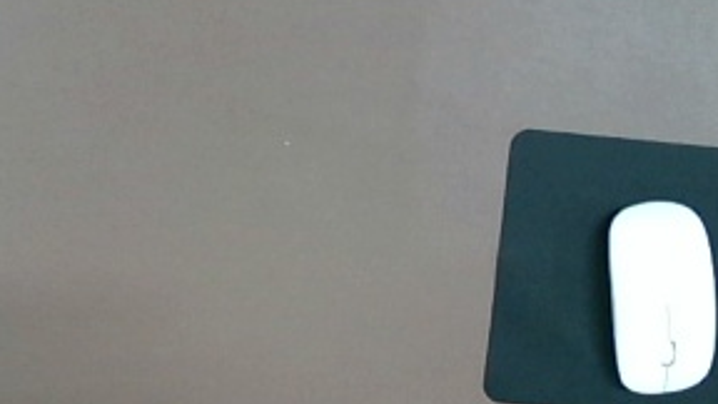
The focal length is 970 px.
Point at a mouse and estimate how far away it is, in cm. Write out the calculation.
Location: (664, 298)
Edge pixels: (656, 200), (669, 392)
Span in pixels = √((669 - 656)² + (392 - 200)²) = 192 px
Physical span ≈ 11.0 cm
Distance = focal length × physical span / span in pixels = 970 × 11.0 / 192 = 55.6 cm
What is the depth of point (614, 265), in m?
0.549
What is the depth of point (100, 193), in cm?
56.3
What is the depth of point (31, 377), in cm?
57.3
